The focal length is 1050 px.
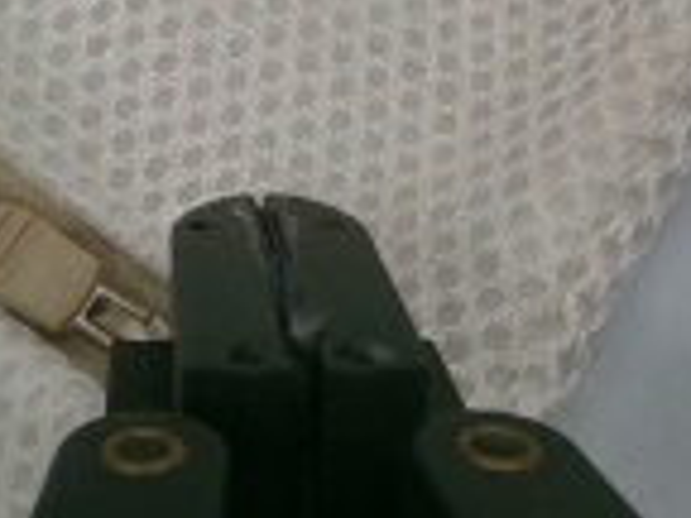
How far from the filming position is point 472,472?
6.9cm

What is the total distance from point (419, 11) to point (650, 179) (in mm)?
30

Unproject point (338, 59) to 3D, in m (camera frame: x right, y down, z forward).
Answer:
(-0.001, -0.021, 0.113)

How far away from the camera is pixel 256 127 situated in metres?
0.110

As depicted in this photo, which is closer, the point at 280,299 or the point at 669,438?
the point at 280,299

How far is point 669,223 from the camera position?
0.378 ft

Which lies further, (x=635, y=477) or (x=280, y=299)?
(x=635, y=477)

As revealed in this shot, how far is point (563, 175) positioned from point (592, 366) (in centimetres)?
1.8

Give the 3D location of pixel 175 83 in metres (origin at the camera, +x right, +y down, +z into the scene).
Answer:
(-0.019, -0.019, 0.113)

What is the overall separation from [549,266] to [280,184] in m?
0.028

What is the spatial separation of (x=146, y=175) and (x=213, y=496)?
0.051m

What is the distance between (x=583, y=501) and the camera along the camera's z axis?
0.067 metres

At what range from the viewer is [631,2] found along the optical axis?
10.8 centimetres

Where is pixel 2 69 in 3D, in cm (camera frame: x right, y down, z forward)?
(-4.0, -2.2, 11.6)

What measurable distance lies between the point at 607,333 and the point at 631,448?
0.048ft

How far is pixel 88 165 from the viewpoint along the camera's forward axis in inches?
4.32

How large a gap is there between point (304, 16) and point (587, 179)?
0.036m

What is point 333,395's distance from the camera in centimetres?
7.5

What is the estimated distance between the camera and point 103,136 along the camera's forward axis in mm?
111

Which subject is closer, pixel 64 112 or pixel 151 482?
pixel 151 482

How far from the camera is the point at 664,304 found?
0.365 feet
